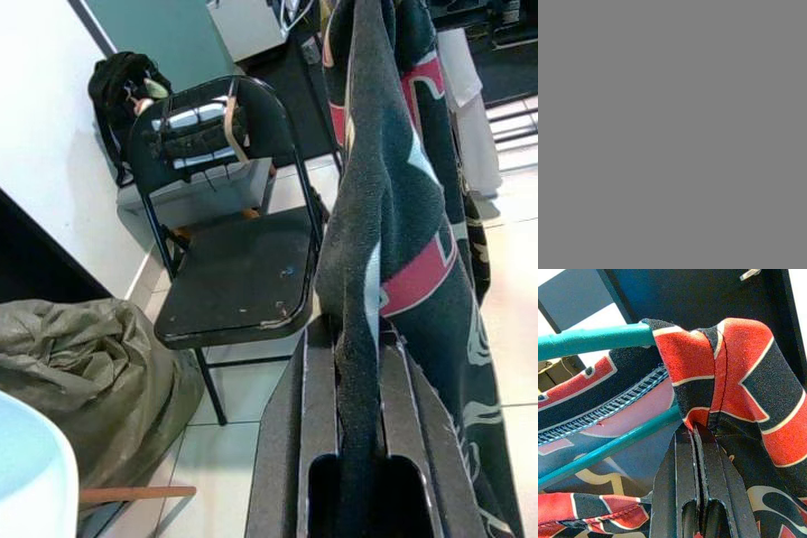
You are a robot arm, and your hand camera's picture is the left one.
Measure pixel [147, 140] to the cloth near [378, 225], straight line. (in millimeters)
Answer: roughly 974 millimeters
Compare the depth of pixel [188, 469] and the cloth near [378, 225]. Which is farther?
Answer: Pixel [188, 469] lies farther out.
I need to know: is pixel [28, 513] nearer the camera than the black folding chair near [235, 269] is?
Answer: yes
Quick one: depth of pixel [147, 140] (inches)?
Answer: About 38.6 inches from the camera.
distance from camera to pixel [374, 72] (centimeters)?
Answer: Its depth is about 10.3 centimeters.
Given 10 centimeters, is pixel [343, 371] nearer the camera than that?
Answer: yes
